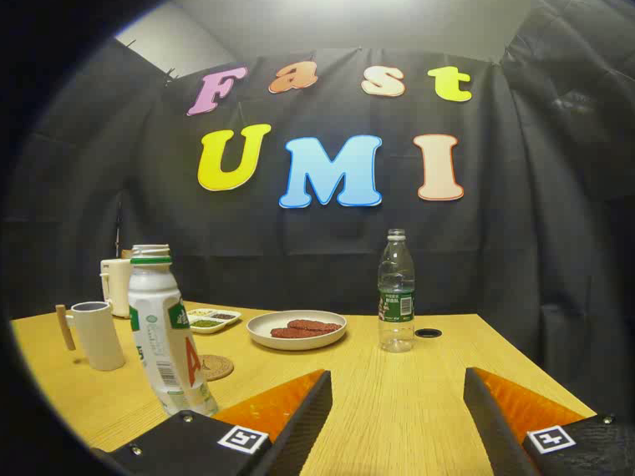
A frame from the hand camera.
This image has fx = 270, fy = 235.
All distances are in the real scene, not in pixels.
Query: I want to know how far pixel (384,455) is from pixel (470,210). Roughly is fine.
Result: About 83 centimeters
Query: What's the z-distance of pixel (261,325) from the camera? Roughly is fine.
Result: About 54 centimeters
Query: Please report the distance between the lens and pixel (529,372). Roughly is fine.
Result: About 23 centimeters
